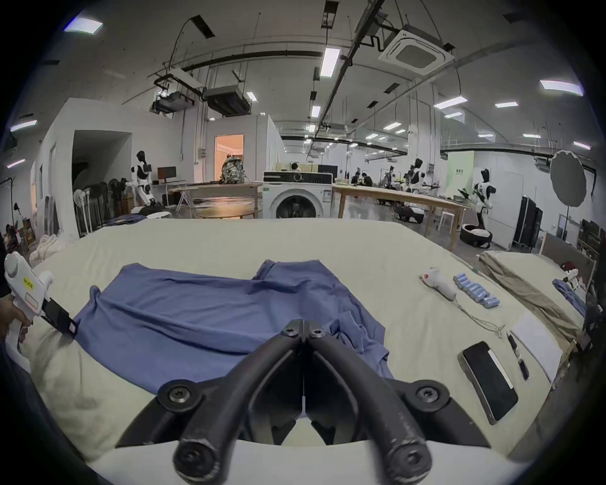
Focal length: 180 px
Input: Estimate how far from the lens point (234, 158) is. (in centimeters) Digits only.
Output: 159.2
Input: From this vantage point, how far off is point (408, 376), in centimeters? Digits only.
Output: 18.4
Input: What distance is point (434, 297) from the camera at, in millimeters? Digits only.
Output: 355
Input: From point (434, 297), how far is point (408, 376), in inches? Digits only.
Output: 9.8
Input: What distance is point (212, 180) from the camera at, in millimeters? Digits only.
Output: 5918
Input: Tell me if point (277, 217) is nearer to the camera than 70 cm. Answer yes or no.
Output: No
